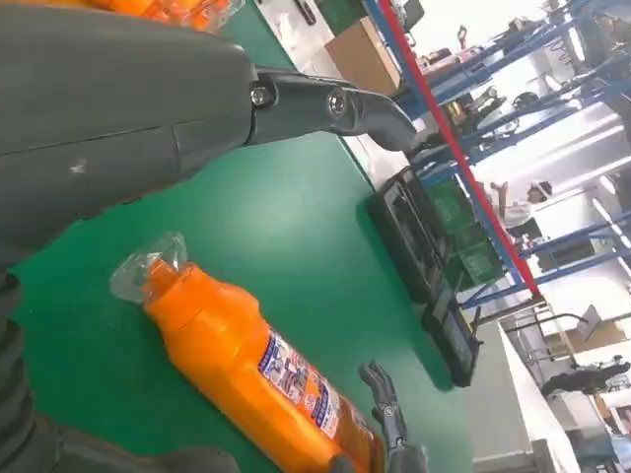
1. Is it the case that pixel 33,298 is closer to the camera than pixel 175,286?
Yep
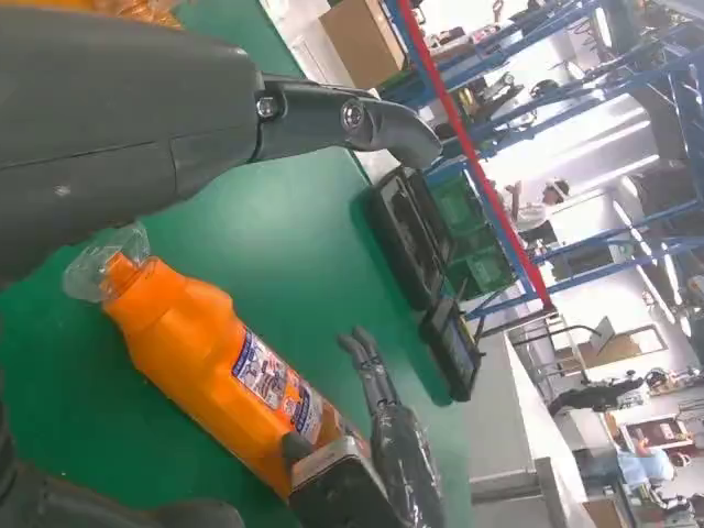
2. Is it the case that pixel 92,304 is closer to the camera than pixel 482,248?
Yep
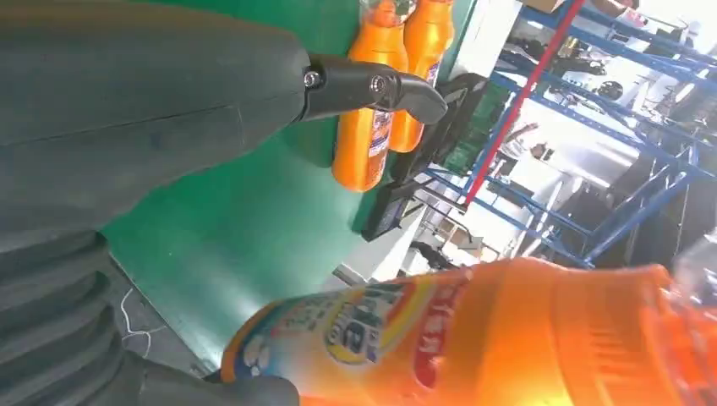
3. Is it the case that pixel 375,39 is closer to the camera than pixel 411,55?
Yep
